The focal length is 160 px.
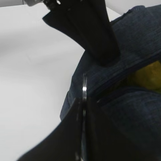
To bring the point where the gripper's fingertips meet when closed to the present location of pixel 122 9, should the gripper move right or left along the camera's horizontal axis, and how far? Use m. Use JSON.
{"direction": "right", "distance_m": 0.176}

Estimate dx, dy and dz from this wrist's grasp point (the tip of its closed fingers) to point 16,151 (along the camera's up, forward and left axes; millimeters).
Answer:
(-82, 127, 96)

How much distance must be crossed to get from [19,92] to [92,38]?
0.24 meters

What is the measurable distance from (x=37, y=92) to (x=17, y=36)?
0.23 meters

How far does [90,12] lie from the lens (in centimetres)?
13.1

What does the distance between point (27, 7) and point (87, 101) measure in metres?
0.66

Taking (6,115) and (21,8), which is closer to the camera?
(6,115)

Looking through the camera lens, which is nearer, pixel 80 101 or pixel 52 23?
pixel 80 101

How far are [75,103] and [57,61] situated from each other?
12.67 inches

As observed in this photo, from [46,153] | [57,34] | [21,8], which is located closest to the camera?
[46,153]

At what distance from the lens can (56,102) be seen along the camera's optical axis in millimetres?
320

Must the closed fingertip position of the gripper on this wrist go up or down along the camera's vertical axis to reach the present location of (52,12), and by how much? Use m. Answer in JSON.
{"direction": "up", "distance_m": 0.075}

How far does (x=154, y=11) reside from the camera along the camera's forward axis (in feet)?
0.48

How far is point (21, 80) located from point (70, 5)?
0.859 ft

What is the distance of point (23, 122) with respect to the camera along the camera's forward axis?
28.3 cm

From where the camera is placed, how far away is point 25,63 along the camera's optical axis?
0.40 meters

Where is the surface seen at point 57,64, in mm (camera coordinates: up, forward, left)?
(39, 407, 57)

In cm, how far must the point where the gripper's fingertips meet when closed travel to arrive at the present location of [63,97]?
21.1

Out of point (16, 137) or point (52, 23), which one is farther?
point (16, 137)

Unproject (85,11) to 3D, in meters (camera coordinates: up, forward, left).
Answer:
(0.056, 0.131, -0.004)

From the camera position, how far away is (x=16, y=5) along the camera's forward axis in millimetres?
660

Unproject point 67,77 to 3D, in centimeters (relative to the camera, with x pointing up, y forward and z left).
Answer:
(0.8, 37.6, 3.0)

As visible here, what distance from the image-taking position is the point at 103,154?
0.192ft

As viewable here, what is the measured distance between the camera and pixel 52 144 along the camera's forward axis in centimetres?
6.6

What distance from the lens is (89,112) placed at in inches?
3.72

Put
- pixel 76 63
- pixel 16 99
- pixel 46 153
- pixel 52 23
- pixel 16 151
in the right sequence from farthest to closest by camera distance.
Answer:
pixel 76 63 > pixel 16 99 > pixel 16 151 > pixel 52 23 > pixel 46 153
